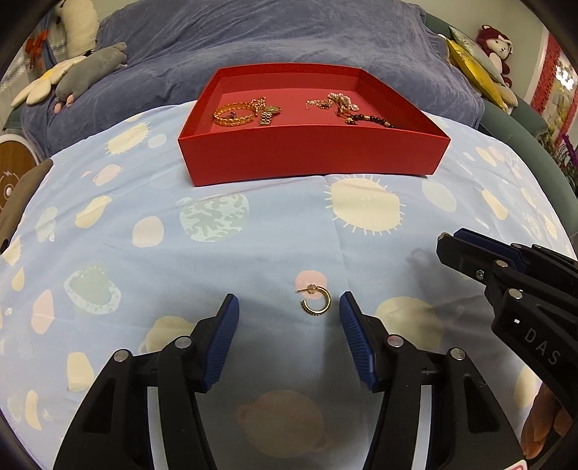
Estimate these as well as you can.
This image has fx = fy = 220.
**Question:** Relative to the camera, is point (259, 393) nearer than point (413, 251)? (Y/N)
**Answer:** Y.

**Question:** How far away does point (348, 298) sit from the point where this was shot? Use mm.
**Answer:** Roughly 109mm.

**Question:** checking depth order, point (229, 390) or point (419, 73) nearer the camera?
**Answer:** Point (229, 390).

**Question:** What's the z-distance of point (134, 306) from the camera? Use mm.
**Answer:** Roughly 116mm.

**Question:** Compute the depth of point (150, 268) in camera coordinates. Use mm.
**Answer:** Roughly 132mm.

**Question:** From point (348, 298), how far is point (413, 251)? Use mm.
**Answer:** Roughly 80mm.

